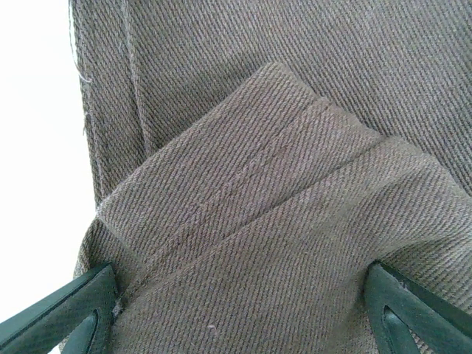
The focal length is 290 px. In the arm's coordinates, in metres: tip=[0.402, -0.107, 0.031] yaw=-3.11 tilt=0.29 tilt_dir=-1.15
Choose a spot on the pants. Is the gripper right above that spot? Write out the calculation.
Pants: at (258, 221)
Where the gripper would land: (239, 279)
Error right in the image ~ 0.007 m
Error up in the image ~ 0.021 m
Image right, in the arm's axes = (cos(yaw), sin(yaw)) = (cos(-3.11), sin(-3.11)) = (-1.000, -0.032)
Image up, in the arm's axes = (-sin(yaw), cos(yaw)) = (0.032, -1.000)
Move = error right * image right + error up * image up = 0.007 * (-1.000, -0.032) + 0.021 * (0.032, -1.000) = (-0.006, -0.021) m
Target = tip + move = (0.402, -0.107) + (-0.006, -0.021) = (0.396, -0.128) m
Length of the move = sqrt((-0.006)**2 + (-0.021)**2) = 0.022 m
Lined up (within 0.02 m)? 0.022 >= 0.02, so no
